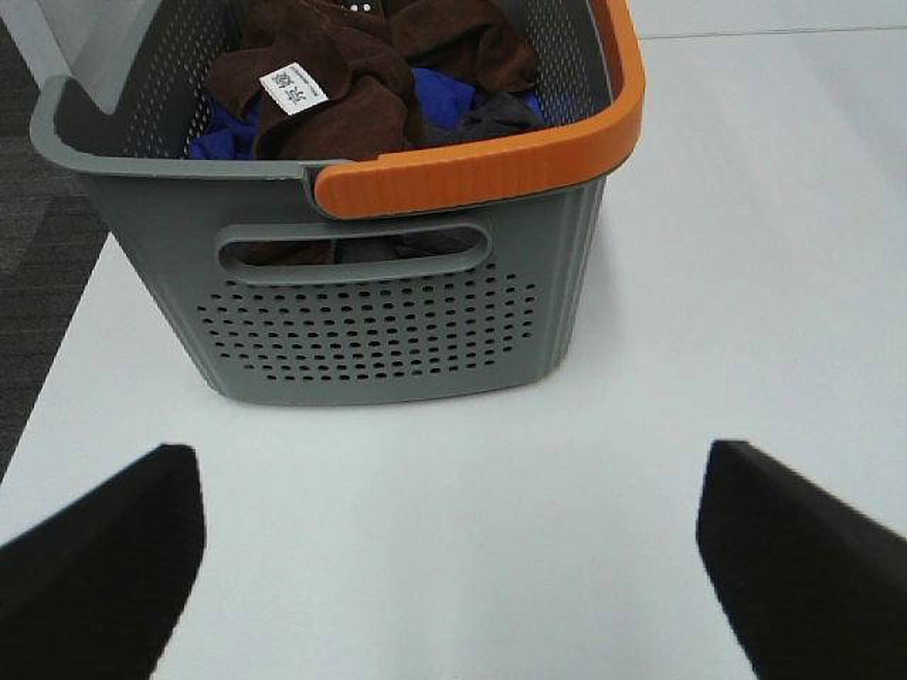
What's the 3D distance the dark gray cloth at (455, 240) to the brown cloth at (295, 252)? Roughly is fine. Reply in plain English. About 3 inches, straight-line.
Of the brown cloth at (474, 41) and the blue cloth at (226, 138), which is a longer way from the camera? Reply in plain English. The brown cloth is the farther one.
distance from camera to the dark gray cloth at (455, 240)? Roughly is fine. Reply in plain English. Approximately 13 inches.
